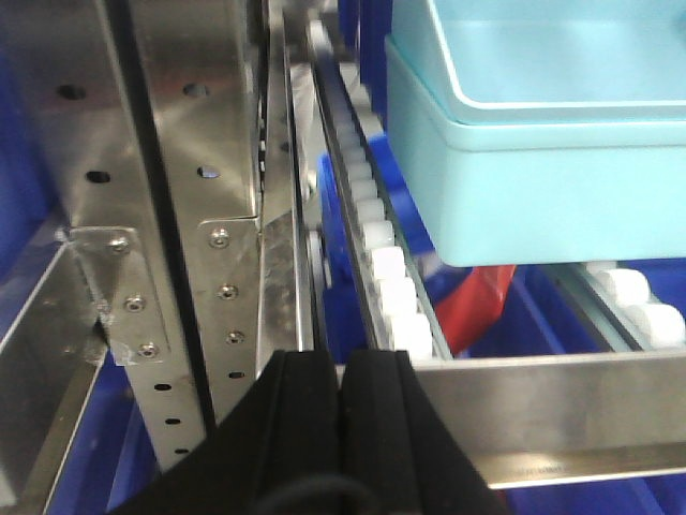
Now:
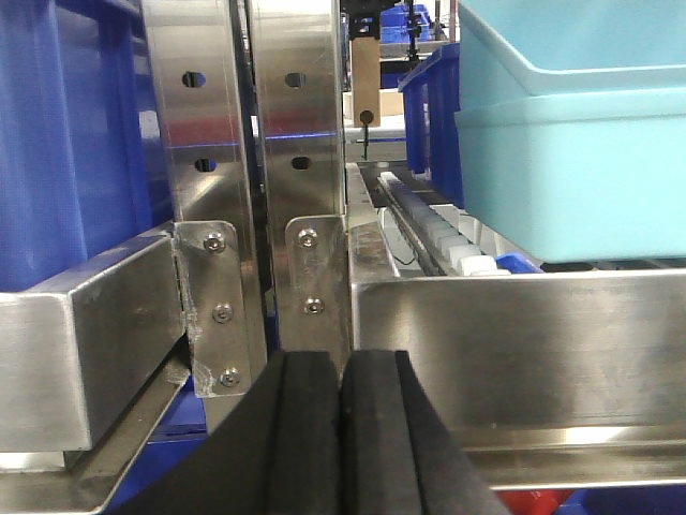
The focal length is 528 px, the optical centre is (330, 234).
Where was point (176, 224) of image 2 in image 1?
[73, 230]
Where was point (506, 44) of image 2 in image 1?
[439, 35]
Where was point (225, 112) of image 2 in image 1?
[118, 126]
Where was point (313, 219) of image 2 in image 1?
[224, 222]
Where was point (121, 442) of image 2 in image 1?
[43, 452]
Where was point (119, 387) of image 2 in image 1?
[33, 429]
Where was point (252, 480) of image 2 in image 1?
on the gripper
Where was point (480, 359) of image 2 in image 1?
hidden
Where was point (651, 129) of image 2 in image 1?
[565, 157]
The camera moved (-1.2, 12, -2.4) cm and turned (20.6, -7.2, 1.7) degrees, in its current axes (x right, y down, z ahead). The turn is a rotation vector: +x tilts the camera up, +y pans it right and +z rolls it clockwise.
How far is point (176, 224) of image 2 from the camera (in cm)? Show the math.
Same point in image 1: (73, 230)
Lens distortion: small
Corrected for the turn = (73, 230) rotated by (-20.6, 7.2, -1.7) degrees = (140, 430)
Disparity in y = 430 - 224 = 206 px
Pixels from centre = 430 - 234 = 196 px
Depth = (focal length * move down - pixels from centre * move ahead) / disparity = (528 * 12 - 196 * (-2.4)) / 206 = (6336 - (-470.4)) / 206 = 6806.4 / 206 = 33.0 cm
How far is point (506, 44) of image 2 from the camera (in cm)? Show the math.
Same point in image 1: (439, 35)
Lens distortion: small
Corrected for the turn = (439, 35) rotated by (-20.6, 7.2, -1.7) degrees = (498, 227)
Disparity in y = 227 - 44 = 183 px
Pixels from centre = 227 - 234 = -7 px
Depth = (focal length * move down - pixels from centre * move ahead) / disparity = (528 * 12 - (-7) * (-2.4)) / 183 = (6336 - 16.8) / 183 = 6319.2 / 183 = 34.5 cm
